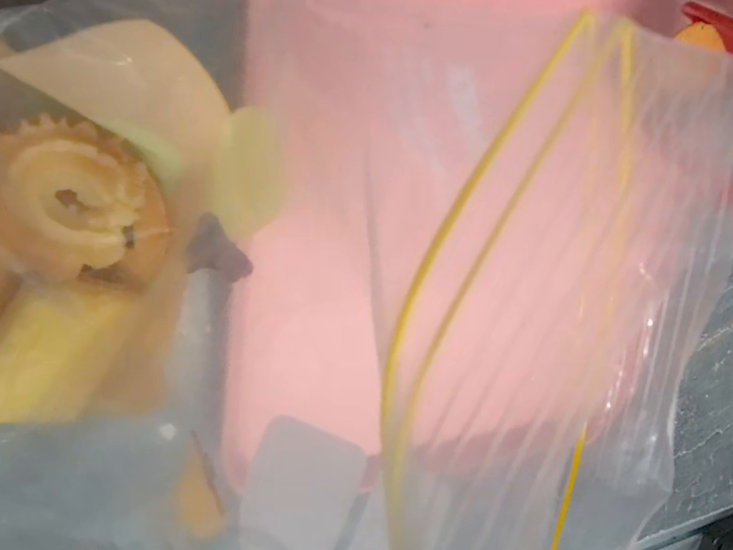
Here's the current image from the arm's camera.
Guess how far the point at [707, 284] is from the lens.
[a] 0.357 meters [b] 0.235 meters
[a] 0.357 meters

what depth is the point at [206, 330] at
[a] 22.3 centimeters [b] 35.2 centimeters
[a] 22.3 centimeters

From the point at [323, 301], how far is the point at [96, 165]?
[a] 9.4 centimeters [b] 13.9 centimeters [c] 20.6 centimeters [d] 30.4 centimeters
[a] 9.4 centimeters

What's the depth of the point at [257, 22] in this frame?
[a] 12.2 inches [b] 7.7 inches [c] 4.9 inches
[b] 7.7 inches

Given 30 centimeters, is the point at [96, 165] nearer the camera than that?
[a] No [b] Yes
[b] Yes

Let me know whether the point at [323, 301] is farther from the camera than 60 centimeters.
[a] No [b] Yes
[a] No

